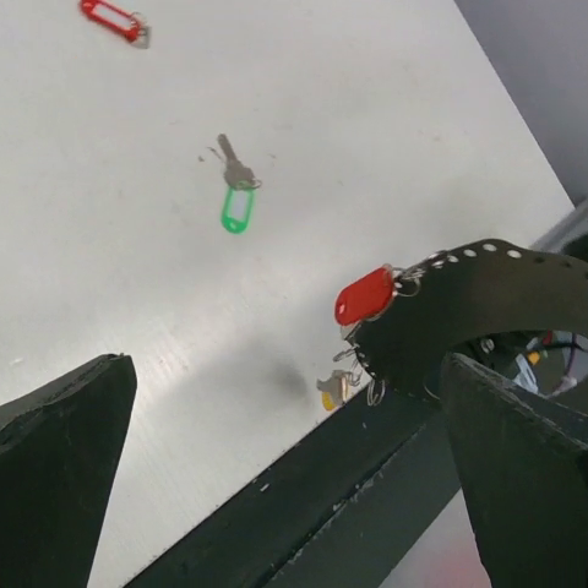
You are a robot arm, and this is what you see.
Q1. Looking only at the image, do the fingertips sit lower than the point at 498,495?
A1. No.

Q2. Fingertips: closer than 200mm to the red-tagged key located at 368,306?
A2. Yes.

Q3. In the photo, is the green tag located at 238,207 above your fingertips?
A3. Yes.

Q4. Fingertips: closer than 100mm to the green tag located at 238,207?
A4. No.

